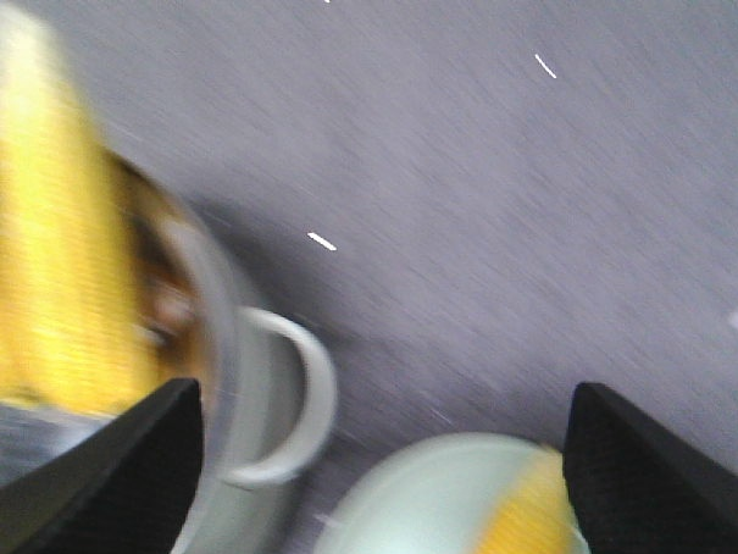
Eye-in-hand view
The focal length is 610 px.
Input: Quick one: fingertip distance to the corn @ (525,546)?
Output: 23.2 cm
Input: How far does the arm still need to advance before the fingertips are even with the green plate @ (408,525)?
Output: 16.1 cm
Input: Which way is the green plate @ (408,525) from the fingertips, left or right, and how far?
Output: 1.1 cm right
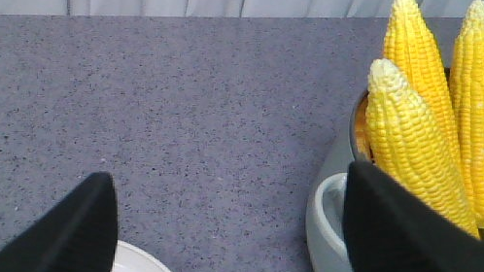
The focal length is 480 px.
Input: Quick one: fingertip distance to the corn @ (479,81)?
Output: 33.4 cm
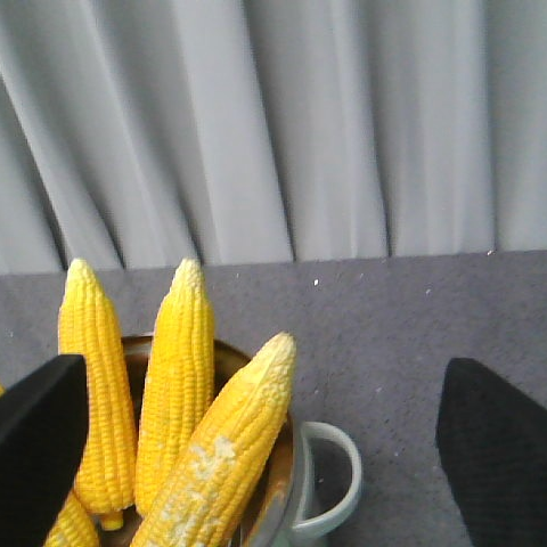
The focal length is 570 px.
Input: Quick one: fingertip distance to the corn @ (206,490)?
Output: 23.6 cm
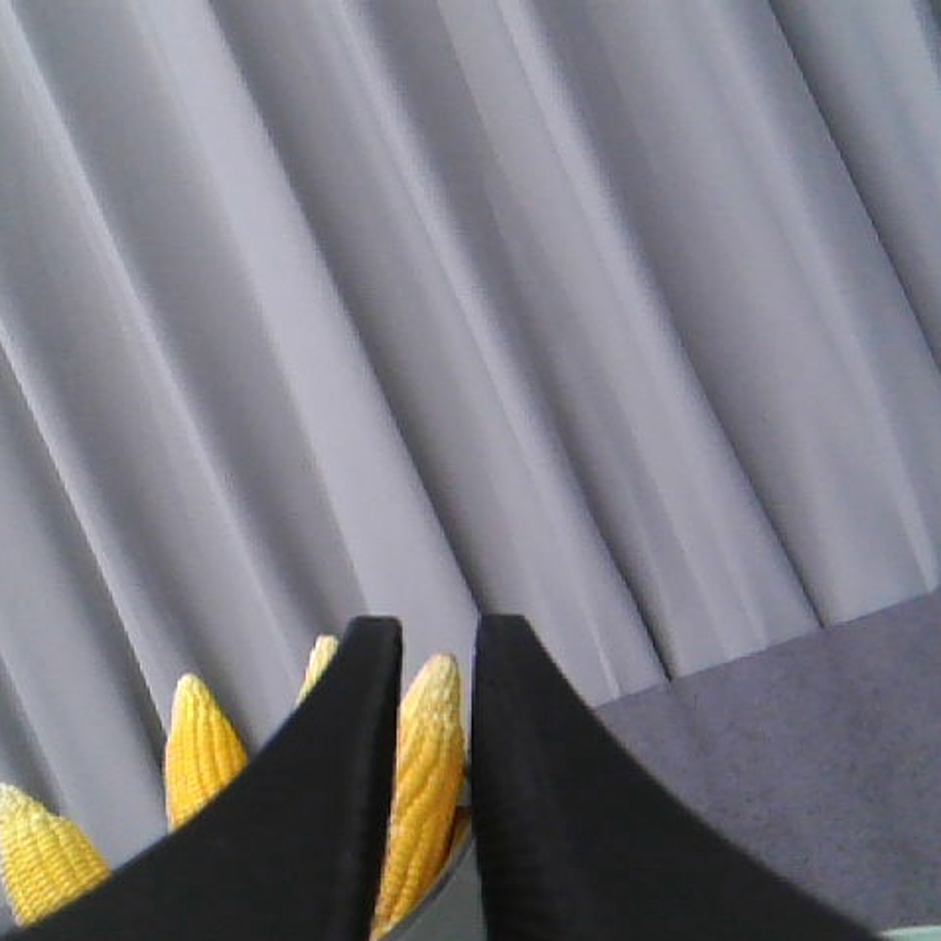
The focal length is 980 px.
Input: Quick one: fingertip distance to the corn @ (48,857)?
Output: 42.3 cm
